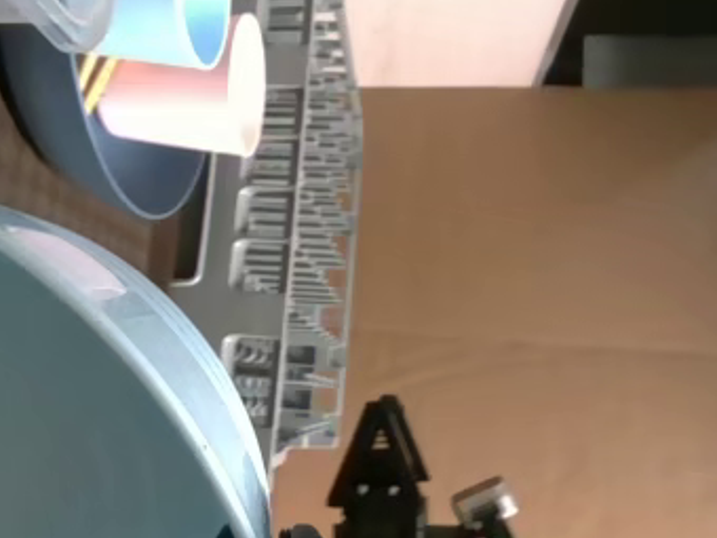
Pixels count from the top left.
Find the depth of the spot at pixel (652, 212). I need it in centimeters. Answer in a sentence.
Answer:
The camera is separated from the spot at pixel (652, 212) by 113.5 cm.
Which of the two, the spot at pixel (496, 77) or the spot at pixel (104, 81), is further from the camera? Answer in a sentence.
Answer:
Between the spot at pixel (104, 81) and the spot at pixel (496, 77), the one that lies farther from the camera is the spot at pixel (496, 77).
Please report the distance between the lens and the spot at pixel (157, 70). I need it in centimeters. Answer in a sentence.
Answer:
From the viewpoint of this photo, the spot at pixel (157, 70) is 35.1 cm away.
I want to know how far the spot at pixel (45, 114) is from the camera. I need it in centimeters. Answer in a sentence.
Answer:
The camera sees the spot at pixel (45, 114) at a depth of 27.8 cm.
In this image, is the spot at pixel (694, 300) over 200 cm away from the camera?
Answer:
nope
Distance of the spot at pixel (386, 133) from the lens, in centimeters? Answer in a sentence.
Answer:
Looking through the camera, the spot at pixel (386, 133) is about 117.9 cm away.
